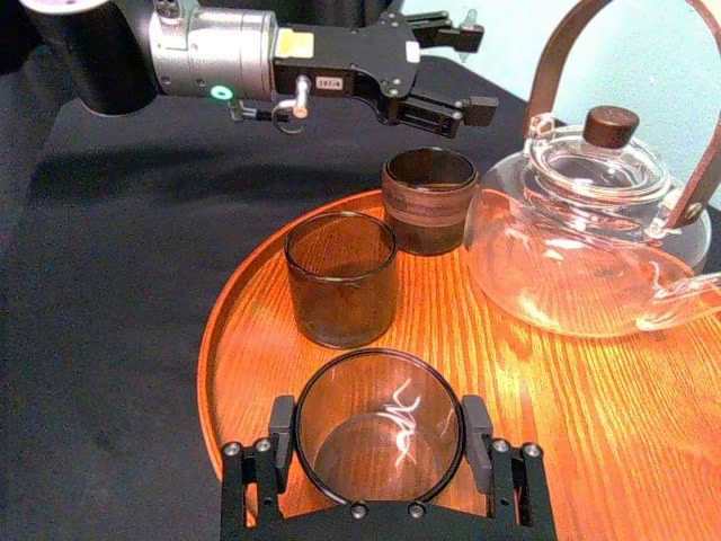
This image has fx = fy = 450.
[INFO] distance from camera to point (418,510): 12.3 cm.
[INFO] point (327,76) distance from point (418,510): 27.7 cm.
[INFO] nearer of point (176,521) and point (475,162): Point (176,521).
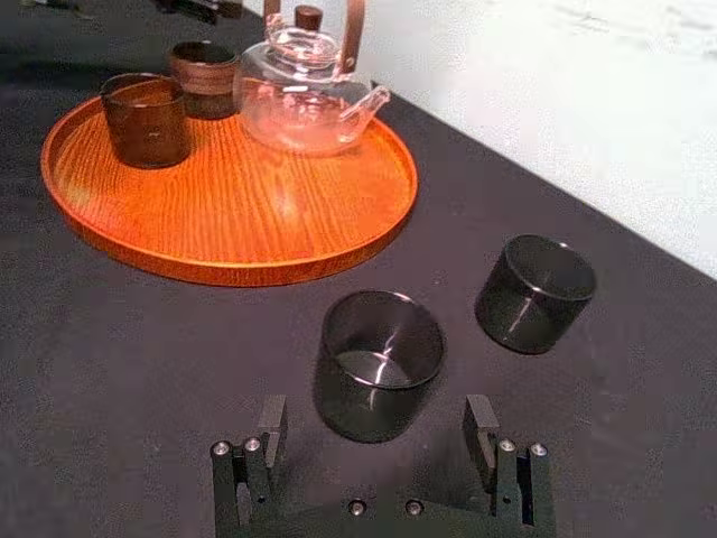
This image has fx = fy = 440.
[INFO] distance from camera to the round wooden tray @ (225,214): 36.3 cm.
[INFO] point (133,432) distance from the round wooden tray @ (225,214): 18.8 cm.
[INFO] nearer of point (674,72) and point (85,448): Point (85,448).
